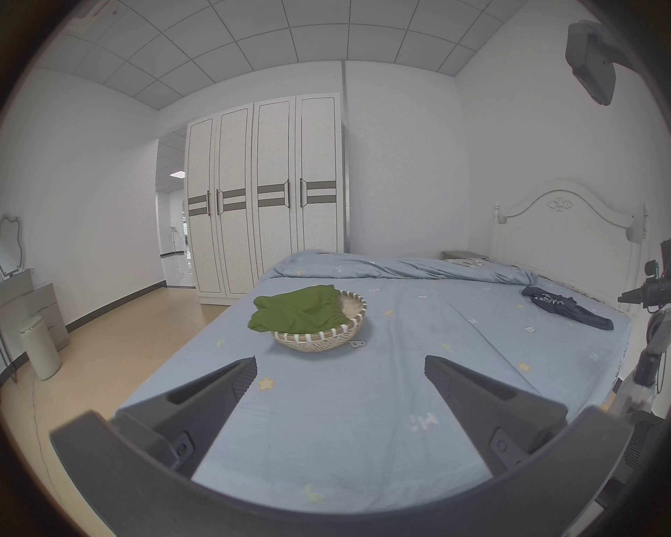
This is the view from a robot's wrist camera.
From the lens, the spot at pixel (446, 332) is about 466 mm away.
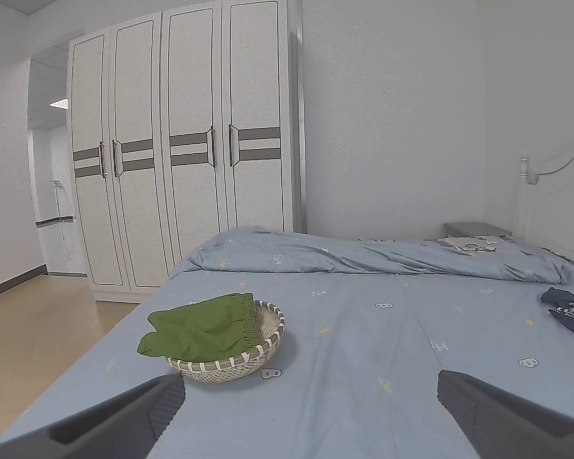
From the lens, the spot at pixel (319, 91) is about 1935 mm away.
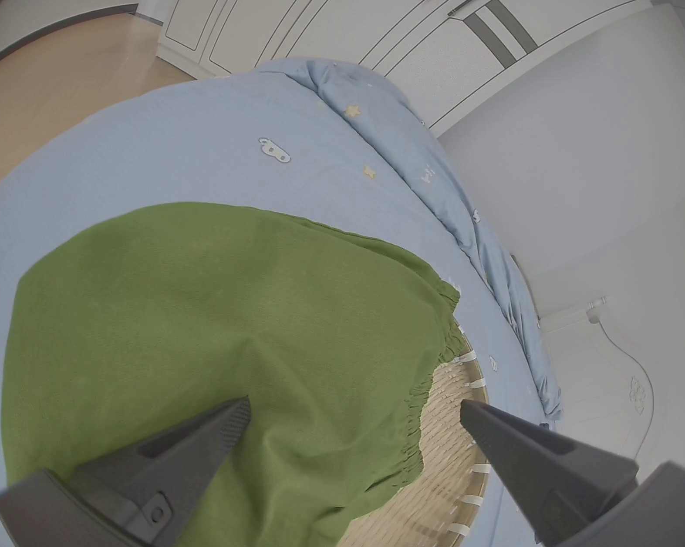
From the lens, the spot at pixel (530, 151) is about 1088 mm away.
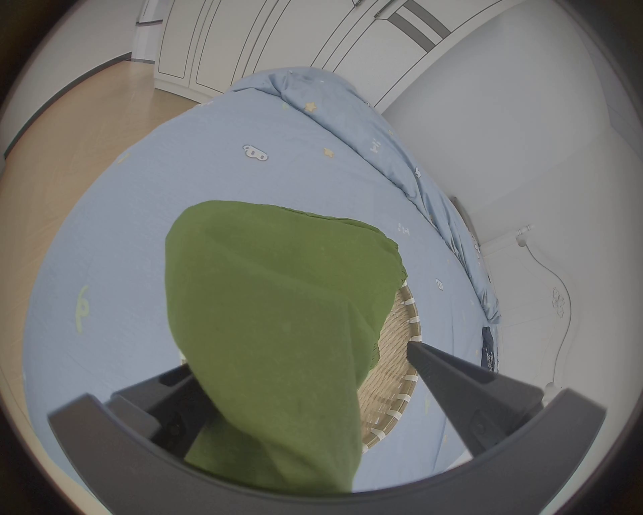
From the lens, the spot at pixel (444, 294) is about 491 mm away.
